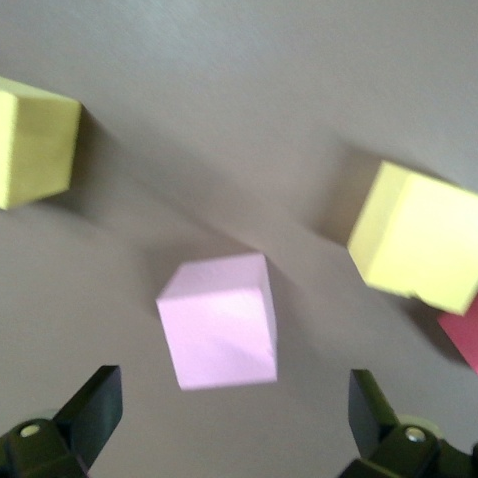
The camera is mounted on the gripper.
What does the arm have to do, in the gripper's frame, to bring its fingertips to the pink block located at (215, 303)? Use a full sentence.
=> The three-part move needed to put the fingertips on the pink block located at (215, 303) is 1.5 cm left, 2.4 cm up and 5.3 cm forward.
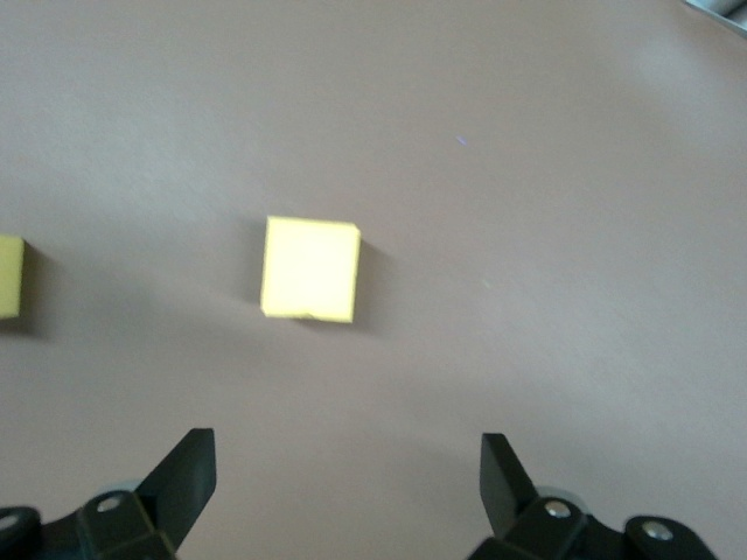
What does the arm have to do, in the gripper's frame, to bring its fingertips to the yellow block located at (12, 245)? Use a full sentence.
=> The three-part move needed to put the fingertips on the yellow block located at (12, 245) is 26.2 cm left, 7.6 cm up and 17.7 cm forward.
